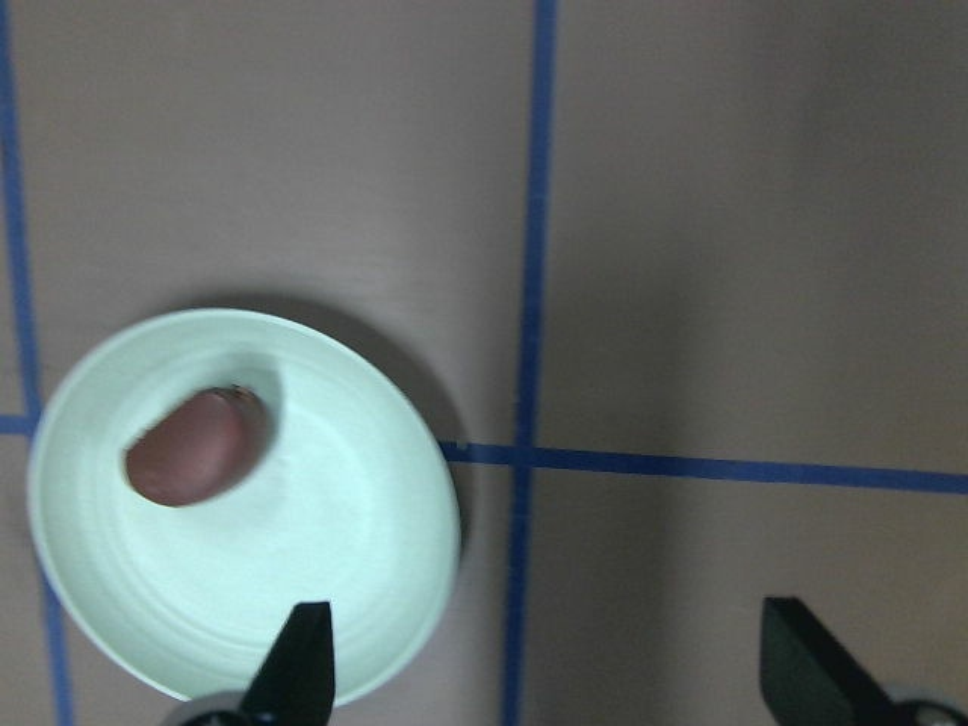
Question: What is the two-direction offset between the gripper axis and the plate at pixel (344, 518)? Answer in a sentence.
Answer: To center the plate at pixel (344, 518) on the tool axis, the gripper moves 3.3 inches left and 1.5 inches down.

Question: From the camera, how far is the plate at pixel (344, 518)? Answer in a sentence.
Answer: The depth of the plate is 13.7 inches.

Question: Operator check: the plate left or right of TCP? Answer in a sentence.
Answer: For alignment with the plate, the direction of travel is left.

